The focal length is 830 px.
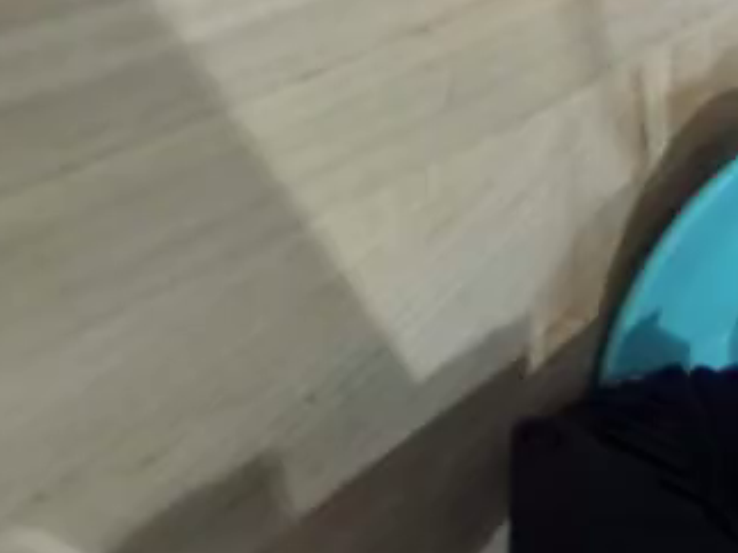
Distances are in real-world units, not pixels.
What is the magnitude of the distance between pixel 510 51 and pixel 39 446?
0.089 metres

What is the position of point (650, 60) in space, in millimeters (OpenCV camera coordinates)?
(57, -44, 166)

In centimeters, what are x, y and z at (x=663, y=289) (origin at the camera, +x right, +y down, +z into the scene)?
(6.7, 0.3, 18.3)

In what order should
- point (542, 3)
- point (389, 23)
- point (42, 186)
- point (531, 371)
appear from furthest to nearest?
point (531, 371), point (542, 3), point (389, 23), point (42, 186)

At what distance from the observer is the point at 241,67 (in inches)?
3.97

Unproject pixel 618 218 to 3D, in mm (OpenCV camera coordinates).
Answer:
(53, -13, 173)

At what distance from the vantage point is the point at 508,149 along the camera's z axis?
0.461 ft

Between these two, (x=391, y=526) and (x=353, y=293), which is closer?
(x=353, y=293)

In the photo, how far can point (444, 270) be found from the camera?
0.450ft

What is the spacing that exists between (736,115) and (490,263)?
10.1cm

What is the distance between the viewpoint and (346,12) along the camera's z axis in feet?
0.358

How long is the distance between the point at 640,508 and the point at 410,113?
0.075 m

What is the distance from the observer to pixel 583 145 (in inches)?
6.19

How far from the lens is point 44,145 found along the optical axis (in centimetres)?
8.8

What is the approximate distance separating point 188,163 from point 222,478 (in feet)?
0.141

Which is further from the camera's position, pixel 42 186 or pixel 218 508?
pixel 218 508

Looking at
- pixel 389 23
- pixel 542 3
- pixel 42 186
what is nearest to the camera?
pixel 42 186

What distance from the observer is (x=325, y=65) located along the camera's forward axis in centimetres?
10.9

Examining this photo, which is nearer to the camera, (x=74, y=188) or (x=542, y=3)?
(x=74, y=188)

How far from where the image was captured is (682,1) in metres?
0.169

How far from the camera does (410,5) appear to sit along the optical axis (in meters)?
0.117

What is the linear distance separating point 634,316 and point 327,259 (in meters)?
0.091
